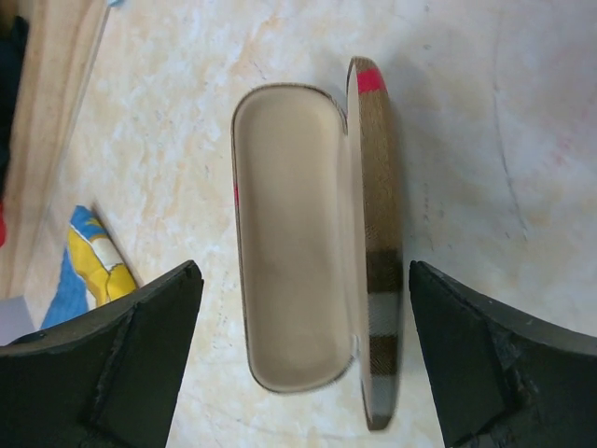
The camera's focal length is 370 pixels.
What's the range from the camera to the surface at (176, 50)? 28.7 centimetres
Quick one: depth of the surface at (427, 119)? 17.1 centimetres
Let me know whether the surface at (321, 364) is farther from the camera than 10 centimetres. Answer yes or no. yes
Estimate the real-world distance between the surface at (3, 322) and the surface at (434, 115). 76.4 centimetres
